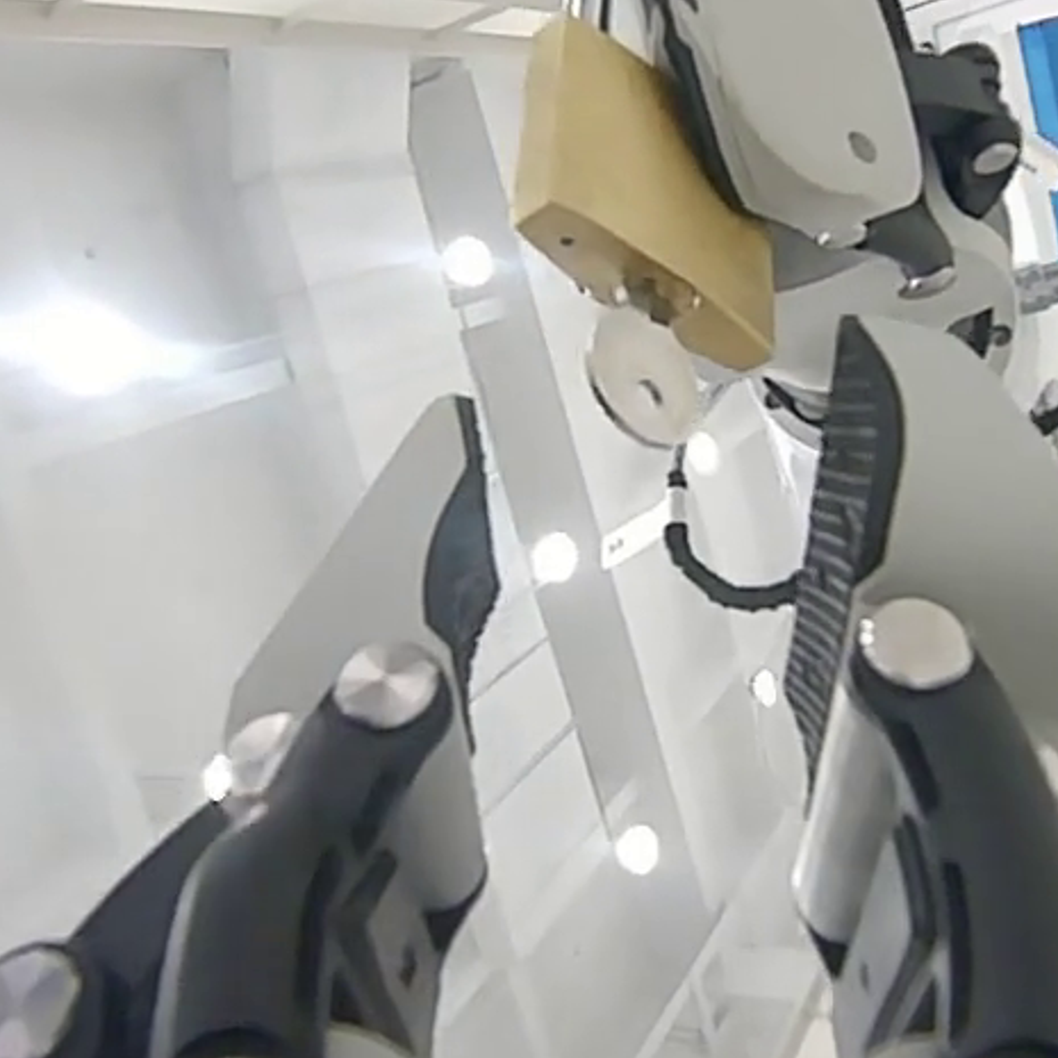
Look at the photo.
[INFO] the padlock seen at 635,189 longest dimension: 5 cm
